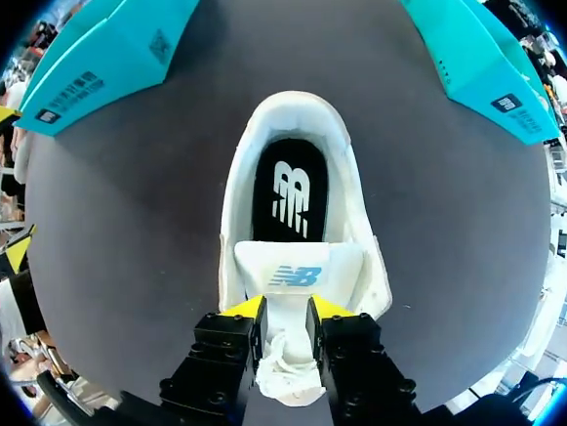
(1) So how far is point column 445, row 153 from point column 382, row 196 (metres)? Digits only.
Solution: 0.126
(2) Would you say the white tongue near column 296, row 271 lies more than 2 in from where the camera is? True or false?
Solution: true
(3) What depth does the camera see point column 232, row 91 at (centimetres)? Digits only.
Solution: 20.3
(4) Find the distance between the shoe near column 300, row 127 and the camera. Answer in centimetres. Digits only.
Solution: 10.2
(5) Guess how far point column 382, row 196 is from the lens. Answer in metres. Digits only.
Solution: 0.204
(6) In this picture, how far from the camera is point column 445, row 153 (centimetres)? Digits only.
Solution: 20.4
